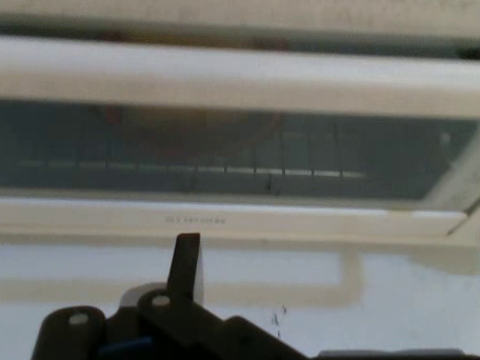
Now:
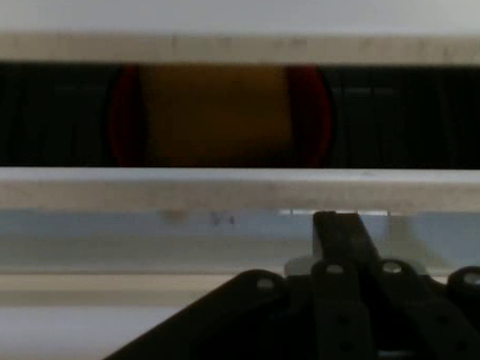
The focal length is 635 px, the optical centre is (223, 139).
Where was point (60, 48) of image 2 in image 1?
out of view
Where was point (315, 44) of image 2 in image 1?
out of view
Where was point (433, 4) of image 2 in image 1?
out of view
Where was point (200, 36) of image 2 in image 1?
out of view
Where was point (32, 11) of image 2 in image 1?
out of view
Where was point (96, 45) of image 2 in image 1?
out of view
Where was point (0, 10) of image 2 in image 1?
out of view
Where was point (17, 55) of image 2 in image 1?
out of view
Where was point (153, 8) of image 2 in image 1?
out of view
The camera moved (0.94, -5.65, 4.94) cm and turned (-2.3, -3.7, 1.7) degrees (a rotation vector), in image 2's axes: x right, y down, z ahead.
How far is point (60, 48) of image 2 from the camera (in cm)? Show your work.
In image 1: out of view, so can't triangulate
Depth by eye ~ 20.3 cm
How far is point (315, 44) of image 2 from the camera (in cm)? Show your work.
In image 1: out of view, so can't triangulate
Depth by eye ~ 20.2 cm
